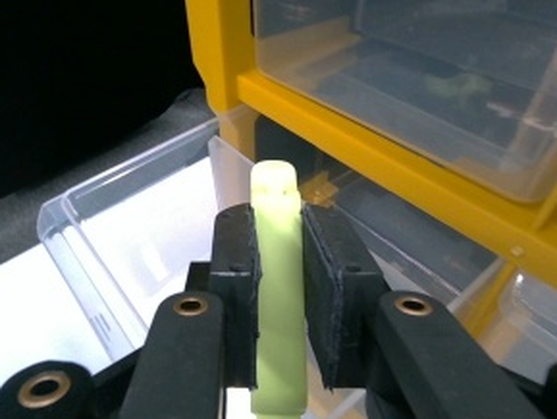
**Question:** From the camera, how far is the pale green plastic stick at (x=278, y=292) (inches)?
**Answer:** around 3.7 inches

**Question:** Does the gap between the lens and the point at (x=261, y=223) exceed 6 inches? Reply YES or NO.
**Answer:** NO

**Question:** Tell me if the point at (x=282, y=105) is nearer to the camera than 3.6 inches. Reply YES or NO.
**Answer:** NO

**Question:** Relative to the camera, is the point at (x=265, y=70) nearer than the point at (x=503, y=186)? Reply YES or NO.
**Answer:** NO

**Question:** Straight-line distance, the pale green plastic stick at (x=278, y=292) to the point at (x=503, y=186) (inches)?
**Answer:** around 2.8 inches

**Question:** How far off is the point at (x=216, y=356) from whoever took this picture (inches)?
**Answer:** around 2.2 inches

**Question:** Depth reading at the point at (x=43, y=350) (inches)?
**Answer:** around 12.3 inches

